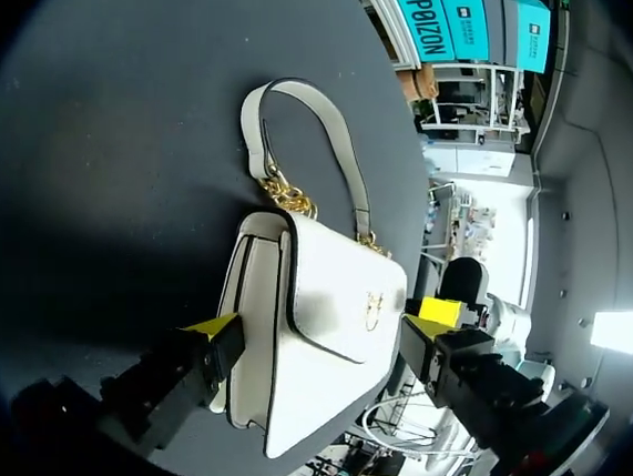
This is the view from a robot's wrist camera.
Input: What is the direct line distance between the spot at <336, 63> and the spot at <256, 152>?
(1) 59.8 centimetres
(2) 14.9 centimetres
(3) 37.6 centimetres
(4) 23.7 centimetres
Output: 2
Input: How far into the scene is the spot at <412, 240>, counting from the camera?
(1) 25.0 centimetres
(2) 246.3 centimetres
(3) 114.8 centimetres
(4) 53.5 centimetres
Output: 4
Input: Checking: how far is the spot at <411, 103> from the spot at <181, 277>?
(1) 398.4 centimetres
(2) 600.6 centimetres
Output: 1
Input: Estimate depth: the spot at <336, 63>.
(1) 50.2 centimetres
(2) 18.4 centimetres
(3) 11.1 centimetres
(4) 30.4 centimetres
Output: 2
